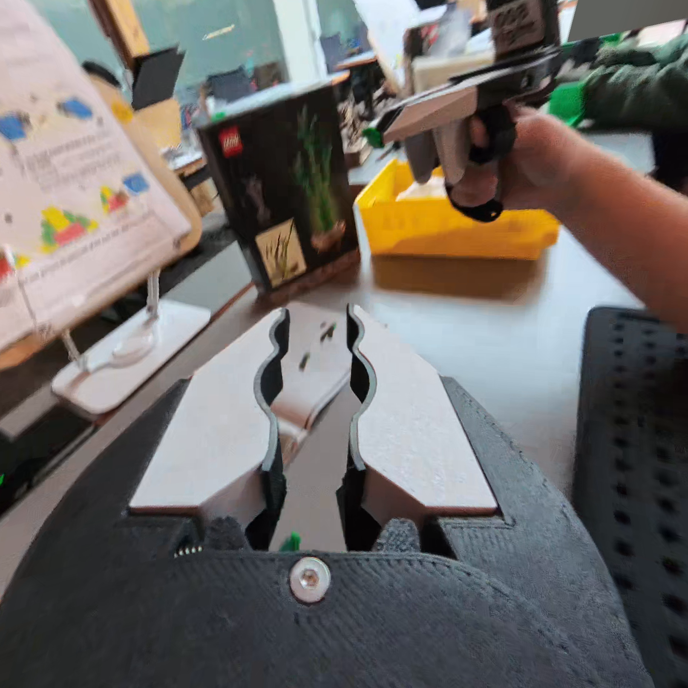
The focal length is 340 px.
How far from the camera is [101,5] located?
2189 mm

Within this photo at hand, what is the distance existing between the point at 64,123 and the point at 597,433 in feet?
2.100

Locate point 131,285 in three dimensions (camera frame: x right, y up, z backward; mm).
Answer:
(-273, 75, -419)

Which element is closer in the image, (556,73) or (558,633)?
(558,633)

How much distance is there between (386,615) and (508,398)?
0.357m

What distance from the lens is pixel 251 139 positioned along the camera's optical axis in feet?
1.393

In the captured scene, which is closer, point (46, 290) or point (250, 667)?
point (250, 667)

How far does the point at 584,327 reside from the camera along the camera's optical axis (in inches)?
16.65

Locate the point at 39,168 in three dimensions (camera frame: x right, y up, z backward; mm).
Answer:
(-345, 198, -360)

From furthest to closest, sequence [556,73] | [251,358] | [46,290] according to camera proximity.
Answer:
[46,290], [556,73], [251,358]

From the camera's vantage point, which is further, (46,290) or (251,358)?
(46,290)

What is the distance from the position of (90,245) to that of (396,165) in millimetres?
565

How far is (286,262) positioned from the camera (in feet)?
1.748

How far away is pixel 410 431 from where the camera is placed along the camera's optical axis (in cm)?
8.0

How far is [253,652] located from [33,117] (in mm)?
546

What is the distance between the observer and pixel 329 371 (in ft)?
1.420

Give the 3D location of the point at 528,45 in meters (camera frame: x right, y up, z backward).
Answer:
(0.139, 0.229, -0.271)

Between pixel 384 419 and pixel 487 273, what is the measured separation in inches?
20.09

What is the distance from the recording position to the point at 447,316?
0.474 meters

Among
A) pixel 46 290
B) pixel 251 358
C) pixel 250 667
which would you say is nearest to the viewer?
pixel 250 667

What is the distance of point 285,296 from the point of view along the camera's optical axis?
22.09 inches

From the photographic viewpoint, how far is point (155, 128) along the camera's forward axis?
65.79 inches

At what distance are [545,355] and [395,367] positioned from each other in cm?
36.5
